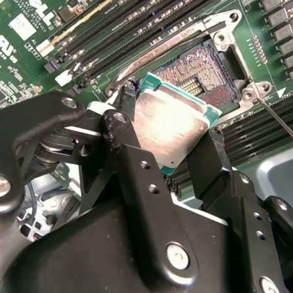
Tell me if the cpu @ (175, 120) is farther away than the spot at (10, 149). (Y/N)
Y
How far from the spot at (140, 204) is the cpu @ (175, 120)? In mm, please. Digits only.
78
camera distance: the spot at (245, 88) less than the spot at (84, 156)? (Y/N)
N
